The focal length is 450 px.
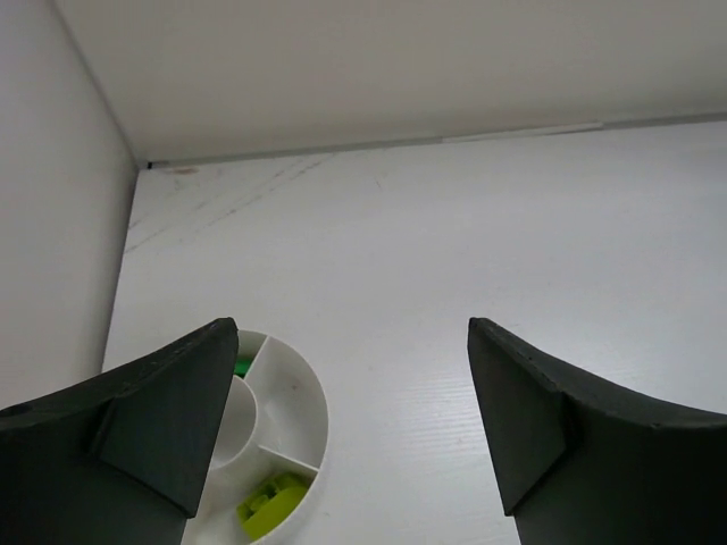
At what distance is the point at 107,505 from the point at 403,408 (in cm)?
33.4

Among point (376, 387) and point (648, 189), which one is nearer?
point (376, 387)

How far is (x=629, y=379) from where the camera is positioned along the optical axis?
1.347 ft

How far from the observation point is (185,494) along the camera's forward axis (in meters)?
0.110

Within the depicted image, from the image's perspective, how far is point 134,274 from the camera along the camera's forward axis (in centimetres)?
46.5

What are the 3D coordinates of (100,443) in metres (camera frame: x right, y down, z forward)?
(-0.046, 0.028, 0.076)

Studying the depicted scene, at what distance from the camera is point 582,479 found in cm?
7.1

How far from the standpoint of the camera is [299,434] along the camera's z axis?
0.360 m

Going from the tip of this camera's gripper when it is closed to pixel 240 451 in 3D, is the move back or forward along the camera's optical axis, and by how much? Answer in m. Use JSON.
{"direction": "forward", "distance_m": 0.110}

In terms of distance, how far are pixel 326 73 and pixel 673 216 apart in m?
0.441

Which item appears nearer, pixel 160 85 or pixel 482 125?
pixel 160 85

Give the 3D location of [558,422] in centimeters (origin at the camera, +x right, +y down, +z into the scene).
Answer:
(3.4, 2.6, 7.9)

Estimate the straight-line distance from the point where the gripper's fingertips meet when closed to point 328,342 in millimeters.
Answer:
283

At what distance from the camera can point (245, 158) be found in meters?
0.573

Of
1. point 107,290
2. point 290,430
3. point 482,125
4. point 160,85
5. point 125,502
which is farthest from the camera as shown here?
point 482,125

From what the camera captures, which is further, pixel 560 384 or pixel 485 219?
pixel 485 219

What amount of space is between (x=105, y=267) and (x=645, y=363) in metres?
0.548

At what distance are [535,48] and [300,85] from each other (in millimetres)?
279

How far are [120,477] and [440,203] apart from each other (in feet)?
1.575

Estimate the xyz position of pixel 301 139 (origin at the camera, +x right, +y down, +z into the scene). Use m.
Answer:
(-0.086, -0.184, 0.583)

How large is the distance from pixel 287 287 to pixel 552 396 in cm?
39.6

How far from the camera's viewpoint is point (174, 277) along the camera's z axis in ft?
1.521

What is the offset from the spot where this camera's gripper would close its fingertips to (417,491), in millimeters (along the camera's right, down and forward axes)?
(47, 155, 207)

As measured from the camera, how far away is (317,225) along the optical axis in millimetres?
506

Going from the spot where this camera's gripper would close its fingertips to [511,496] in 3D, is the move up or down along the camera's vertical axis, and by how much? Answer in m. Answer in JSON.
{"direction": "down", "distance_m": 0.036}

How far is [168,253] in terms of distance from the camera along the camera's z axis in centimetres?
48.1

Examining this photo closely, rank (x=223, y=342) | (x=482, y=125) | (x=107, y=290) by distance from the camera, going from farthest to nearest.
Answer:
(x=482, y=125) > (x=107, y=290) > (x=223, y=342)
